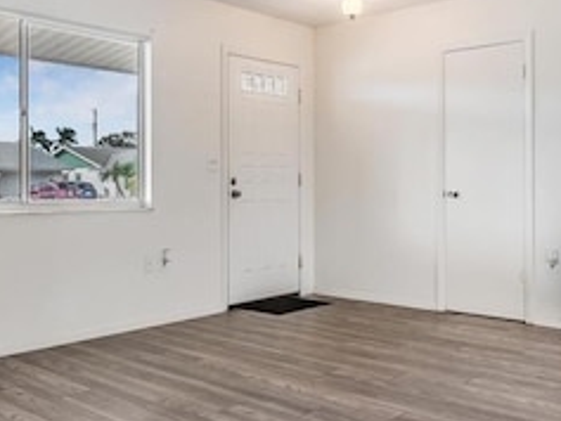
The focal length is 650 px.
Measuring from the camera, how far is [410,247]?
5.81 meters

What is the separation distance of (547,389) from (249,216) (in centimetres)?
297

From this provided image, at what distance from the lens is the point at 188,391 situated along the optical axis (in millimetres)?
3375

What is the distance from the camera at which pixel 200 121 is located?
207 inches

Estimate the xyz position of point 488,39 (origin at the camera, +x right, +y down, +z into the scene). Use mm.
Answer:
(1637, -1369, 5262)

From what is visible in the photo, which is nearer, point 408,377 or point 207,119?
point 408,377

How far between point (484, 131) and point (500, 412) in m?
2.80

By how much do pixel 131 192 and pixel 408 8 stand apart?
9.40 ft

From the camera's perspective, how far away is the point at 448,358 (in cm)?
408

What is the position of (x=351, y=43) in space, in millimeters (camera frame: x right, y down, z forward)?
(644, -1566, 6112)

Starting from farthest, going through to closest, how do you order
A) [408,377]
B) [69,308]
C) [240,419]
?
1. [69,308]
2. [408,377]
3. [240,419]

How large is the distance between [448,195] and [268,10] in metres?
2.22

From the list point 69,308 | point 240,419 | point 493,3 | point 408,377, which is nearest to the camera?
point 240,419

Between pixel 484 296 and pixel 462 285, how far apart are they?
0.20 metres

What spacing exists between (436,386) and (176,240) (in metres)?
2.41

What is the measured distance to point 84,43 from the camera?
458cm

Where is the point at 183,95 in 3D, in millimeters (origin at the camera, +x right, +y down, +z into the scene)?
(-789, -918, 5127)

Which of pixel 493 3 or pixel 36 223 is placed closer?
pixel 36 223

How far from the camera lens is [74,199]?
4.52 metres

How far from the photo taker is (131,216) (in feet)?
15.8

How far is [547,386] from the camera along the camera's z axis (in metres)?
3.53

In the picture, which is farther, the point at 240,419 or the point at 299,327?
the point at 299,327

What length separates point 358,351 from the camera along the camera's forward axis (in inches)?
167
